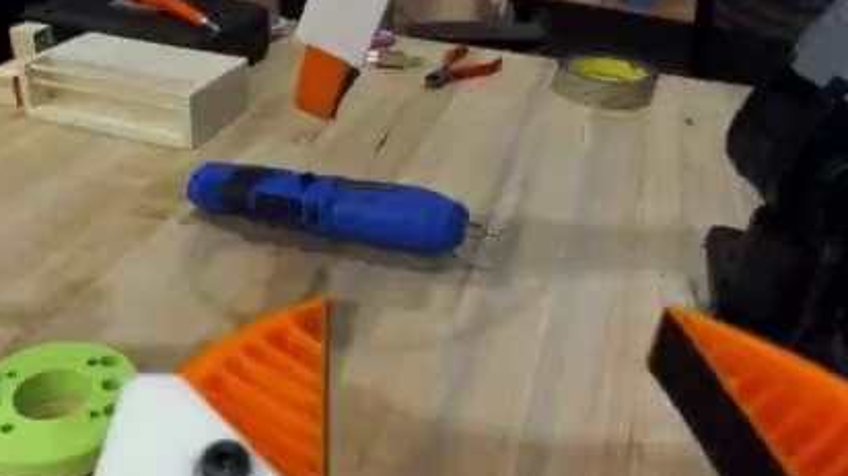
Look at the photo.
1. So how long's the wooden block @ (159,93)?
210 millimetres
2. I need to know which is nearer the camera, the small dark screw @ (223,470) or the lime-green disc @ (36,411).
The small dark screw
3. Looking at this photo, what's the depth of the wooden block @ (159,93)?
666 millimetres
